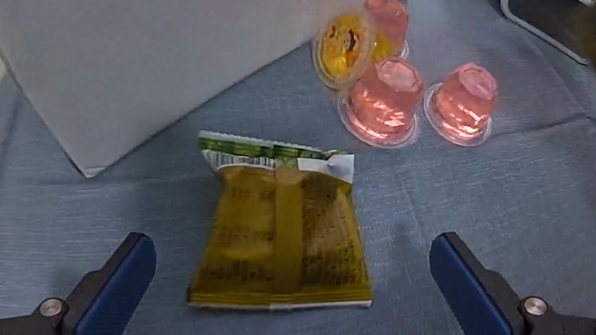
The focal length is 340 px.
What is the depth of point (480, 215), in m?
0.149
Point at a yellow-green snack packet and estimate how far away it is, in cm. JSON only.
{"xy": [284, 247], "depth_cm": 11.3}
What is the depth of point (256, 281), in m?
0.111
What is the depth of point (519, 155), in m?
0.175
